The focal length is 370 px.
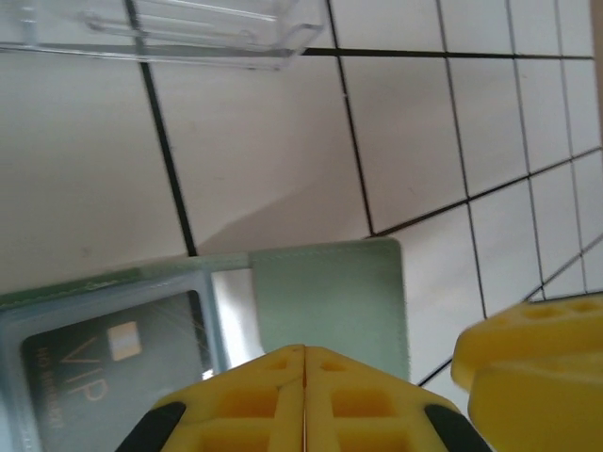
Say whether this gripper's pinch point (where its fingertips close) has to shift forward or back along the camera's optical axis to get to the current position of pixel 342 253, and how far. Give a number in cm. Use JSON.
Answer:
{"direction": "forward", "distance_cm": 4.8}

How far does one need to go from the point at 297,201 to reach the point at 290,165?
1.7 centimetres

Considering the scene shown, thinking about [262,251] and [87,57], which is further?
[262,251]

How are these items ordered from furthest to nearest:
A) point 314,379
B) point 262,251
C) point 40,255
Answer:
point 262,251 > point 40,255 > point 314,379

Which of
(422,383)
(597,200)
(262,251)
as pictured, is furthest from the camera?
(597,200)

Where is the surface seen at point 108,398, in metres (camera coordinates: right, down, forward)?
(-0.062, 0.056, 0.121)

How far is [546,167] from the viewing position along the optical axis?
1.119ft

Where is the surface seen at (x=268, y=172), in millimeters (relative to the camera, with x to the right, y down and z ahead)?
(-14, -25, 169)

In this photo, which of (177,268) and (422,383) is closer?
(177,268)

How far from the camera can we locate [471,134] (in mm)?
267

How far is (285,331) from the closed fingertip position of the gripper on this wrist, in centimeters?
6.2

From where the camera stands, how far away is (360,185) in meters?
0.20

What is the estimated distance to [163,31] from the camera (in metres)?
0.14

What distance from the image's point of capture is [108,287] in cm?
12.9

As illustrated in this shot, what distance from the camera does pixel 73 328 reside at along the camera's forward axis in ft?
0.37

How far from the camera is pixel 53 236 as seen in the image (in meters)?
0.12

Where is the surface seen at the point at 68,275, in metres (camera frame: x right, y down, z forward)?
(-0.077, 0.016, 0.124)

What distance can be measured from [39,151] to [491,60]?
11.93 inches

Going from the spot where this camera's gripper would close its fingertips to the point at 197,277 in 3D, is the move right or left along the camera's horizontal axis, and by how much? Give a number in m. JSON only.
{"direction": "left", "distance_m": 0.040}

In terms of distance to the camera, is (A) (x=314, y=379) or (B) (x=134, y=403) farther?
(B) (x=134, y=403)

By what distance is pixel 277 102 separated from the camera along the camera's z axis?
172 millimetres

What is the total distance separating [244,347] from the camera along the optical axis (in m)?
0.16

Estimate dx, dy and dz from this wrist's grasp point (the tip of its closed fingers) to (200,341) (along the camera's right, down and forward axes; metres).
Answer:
(-0.039, 0.008, 0.045)

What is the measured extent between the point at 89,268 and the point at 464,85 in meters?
0.26

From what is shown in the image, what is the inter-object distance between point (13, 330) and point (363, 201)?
0.518 ft

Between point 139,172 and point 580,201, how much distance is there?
435mm

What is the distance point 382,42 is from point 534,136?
19.9 centimetres
